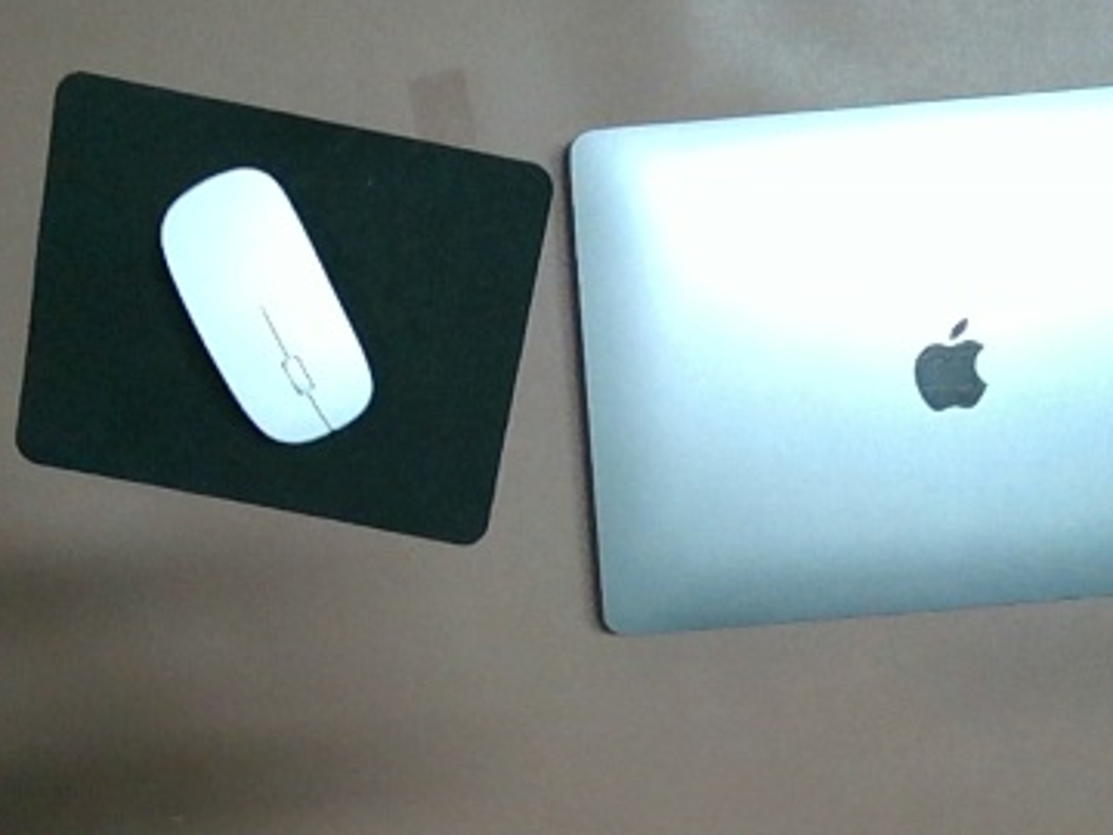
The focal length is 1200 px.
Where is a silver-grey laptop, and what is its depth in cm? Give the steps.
Position in the image: (922, 357)
Opposite edges: (938, 104), (979, 604)
Size in the image = √((979 − 938)² + (604 − 104)²) = 502 px
Physical size ≈ 20.9 cm
Depth = focal length × physical size / size in the image = 1200 × 20.9 / 502 = 50.0 cm
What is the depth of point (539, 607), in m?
0.530
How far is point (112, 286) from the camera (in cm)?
50.0
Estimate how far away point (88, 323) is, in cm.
50.4
